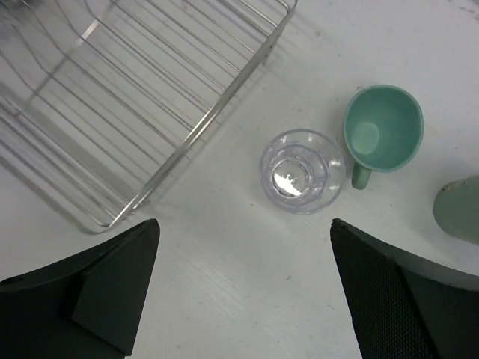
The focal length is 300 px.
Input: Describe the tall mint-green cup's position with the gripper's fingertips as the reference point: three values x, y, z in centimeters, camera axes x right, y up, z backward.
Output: [16.9, 8.8, -20.7]
